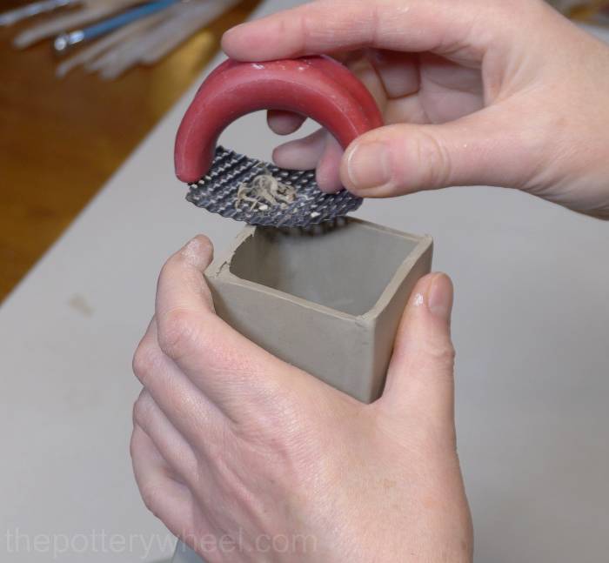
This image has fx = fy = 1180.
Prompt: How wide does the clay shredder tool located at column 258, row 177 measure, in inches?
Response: ~2.5 in

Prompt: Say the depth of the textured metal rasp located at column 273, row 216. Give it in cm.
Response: ~36.2 cm

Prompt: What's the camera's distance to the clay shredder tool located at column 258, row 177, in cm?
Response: ~37.9 cm

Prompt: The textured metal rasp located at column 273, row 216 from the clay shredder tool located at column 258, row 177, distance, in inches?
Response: ~0.9 in

